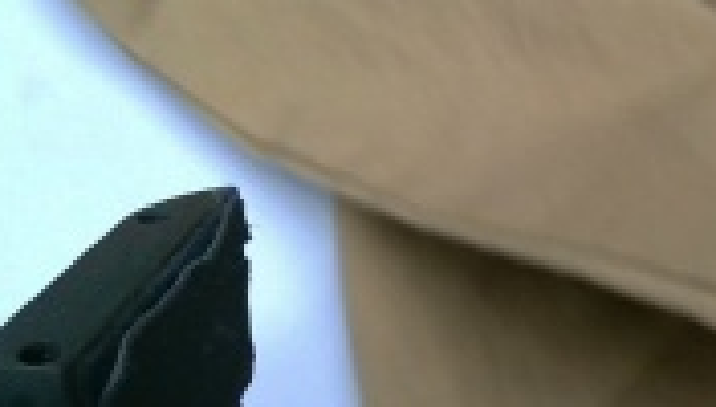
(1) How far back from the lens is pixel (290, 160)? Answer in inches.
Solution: 7.2 in
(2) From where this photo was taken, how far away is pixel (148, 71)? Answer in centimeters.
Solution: 21.4 cm
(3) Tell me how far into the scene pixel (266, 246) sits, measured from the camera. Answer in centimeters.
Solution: 18.0 cm
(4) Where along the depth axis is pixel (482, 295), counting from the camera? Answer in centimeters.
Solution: 15.9 cm
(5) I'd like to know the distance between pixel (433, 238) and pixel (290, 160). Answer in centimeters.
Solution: 3.4 cm
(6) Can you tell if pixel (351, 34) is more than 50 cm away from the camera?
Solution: no
